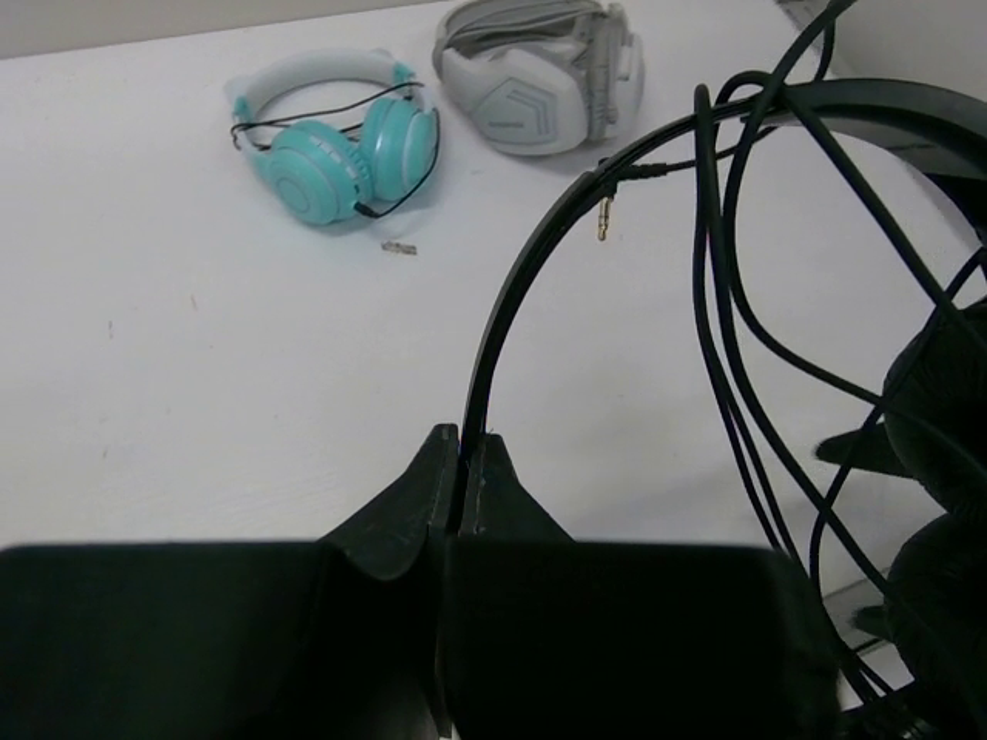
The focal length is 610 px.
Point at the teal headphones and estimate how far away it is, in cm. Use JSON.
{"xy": [327, 176], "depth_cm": 47.4}
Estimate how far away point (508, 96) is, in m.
0.523
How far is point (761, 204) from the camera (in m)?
0.602
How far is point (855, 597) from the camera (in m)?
0.451
